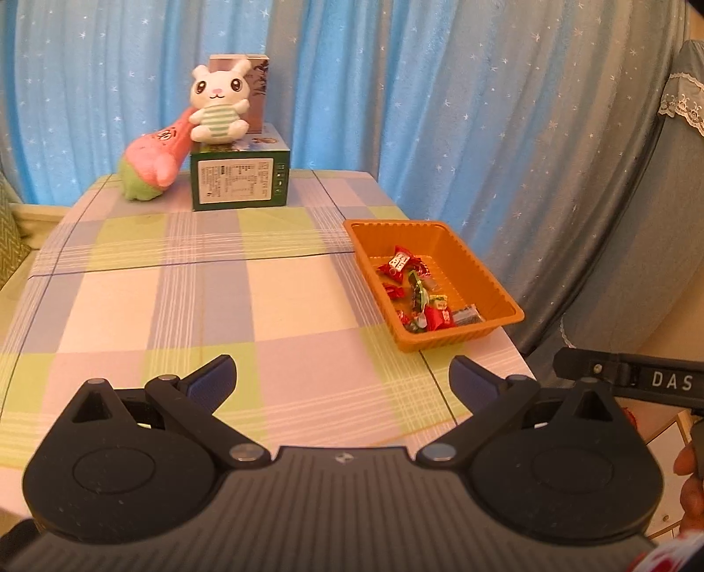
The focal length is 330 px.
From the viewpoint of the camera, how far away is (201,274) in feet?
1.602

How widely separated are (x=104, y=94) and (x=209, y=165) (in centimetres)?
66.2

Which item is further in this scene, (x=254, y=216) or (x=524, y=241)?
(x=524, y=241)

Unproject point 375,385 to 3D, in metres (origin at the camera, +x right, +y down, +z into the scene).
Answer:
(0.039, 0.132, 0.391)

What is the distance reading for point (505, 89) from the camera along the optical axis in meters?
0.810

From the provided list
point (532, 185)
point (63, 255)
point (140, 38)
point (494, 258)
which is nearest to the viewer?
point (63, 255)

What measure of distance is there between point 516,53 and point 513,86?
116 millimetres

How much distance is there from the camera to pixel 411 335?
378 mm

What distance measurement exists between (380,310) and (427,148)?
2.230 feet

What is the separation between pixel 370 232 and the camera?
574 millimetres

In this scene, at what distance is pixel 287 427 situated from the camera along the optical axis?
1.076 ft

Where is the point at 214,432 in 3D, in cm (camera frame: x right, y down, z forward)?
(-3.0, 3.5, 6.5)

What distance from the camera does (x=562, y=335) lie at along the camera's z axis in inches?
44.67

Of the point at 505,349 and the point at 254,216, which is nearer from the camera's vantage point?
the point at 505,349

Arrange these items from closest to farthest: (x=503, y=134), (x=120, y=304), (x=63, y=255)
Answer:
(x=120, y=304) < (x=63, y=255) < (x=503, y=134)

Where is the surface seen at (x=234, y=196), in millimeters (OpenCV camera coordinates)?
(-224, -168, 639)

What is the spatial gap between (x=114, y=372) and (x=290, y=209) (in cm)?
48.2

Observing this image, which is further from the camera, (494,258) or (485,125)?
(494,258)

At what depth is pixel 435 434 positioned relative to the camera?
1.128 feet

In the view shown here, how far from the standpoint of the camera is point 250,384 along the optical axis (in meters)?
0.363

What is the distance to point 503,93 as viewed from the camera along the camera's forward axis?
0.821 meters

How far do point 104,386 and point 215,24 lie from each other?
3.230 ft

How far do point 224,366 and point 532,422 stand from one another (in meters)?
0.112
